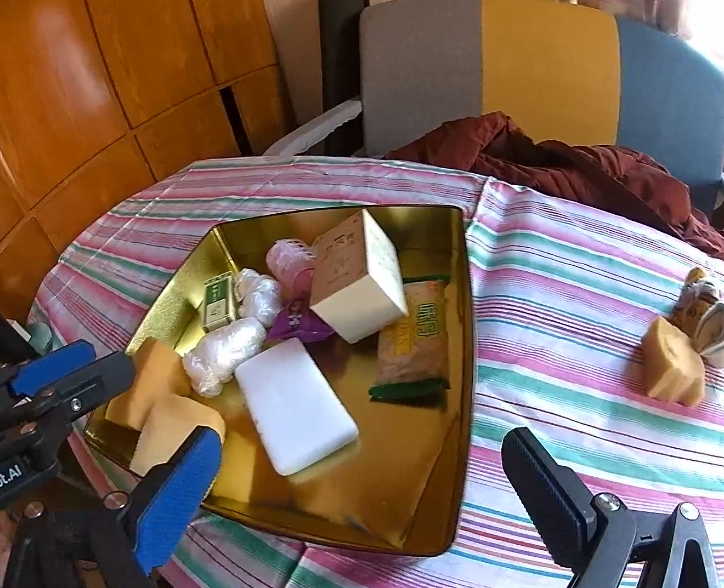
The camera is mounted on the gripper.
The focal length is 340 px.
Any beige box in view? True or false?

true

At which pixel can you see a maroon cloth, and how far away, in millimetres?

(x=555, y=160), 472 mm

Nearer to camera: the spot at (x=222, y=283), or the spot at (x=280, y=409)?

the spot at (x=280, y=409)

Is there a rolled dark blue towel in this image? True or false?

false

How far into the scene is the spot at (x=295, y=312), counting from the camera? (in millimetres)

260 mm

